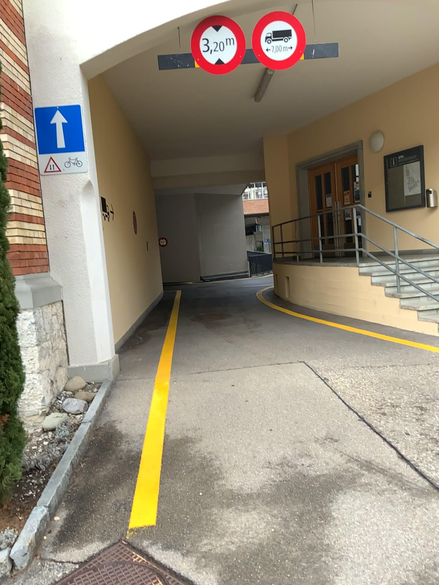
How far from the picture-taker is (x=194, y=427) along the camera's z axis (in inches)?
158

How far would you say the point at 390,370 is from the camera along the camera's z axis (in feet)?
16.2

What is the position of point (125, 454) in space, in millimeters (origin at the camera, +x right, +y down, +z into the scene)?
(-693, 1261, 3635)

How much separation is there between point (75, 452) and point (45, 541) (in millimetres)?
976

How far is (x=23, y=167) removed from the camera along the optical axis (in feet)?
14.8

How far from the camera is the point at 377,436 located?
355cm

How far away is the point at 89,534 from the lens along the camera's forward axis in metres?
2.71

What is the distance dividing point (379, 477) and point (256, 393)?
180 cm

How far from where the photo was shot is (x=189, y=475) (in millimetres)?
3258

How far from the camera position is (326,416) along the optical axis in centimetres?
401

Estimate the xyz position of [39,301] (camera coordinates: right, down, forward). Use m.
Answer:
(-1.76, 0.15, 4.77)

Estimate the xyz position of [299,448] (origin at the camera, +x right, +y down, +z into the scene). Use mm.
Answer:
(583, 1165, 3500)

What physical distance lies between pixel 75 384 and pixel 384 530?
3.39 metres

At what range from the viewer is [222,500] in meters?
2.92

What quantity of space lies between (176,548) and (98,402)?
229cm

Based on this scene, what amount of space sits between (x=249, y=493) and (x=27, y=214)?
323 cm

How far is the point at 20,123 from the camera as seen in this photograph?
4.38m
